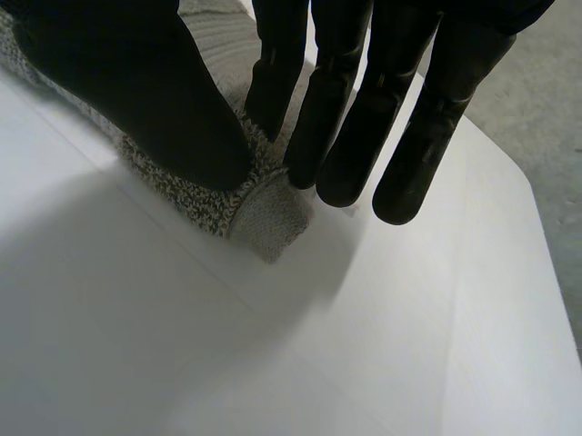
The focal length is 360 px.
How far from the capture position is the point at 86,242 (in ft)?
0.34

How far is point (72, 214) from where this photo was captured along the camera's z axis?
0.11 meters

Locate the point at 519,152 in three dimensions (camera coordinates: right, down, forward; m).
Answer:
(0.360, -0.098, 0.551)

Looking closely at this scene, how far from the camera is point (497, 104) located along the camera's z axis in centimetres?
53.3

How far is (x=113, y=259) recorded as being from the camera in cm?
10.7

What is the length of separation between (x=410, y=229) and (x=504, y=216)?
0.643 feet

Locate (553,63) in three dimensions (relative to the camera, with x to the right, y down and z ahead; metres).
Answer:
(0.362, -0.207, 0.483)

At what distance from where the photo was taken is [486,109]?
1.781 ft

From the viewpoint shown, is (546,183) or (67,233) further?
(546,183)

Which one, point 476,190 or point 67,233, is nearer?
point 67,233

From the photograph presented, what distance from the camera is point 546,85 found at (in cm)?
49.8

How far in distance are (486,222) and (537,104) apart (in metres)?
0.32

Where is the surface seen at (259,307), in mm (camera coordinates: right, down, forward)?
(-10, 33, 127)

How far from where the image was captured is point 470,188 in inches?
13.73

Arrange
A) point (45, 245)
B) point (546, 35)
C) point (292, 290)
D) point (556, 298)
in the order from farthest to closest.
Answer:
point (546, 35)
point (556, 298)
point (292, 290)
point (45, 245)

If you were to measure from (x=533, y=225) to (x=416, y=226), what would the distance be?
0.870 ft

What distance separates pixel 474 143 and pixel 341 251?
1.314 ft

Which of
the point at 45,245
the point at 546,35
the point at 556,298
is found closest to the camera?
the point at 45,245

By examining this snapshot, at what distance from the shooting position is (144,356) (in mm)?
99

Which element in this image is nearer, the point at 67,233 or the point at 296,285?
the point at 67,233

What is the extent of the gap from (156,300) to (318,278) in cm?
6.9

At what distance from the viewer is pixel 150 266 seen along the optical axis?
0.368 ft

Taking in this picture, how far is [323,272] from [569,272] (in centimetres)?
65.0
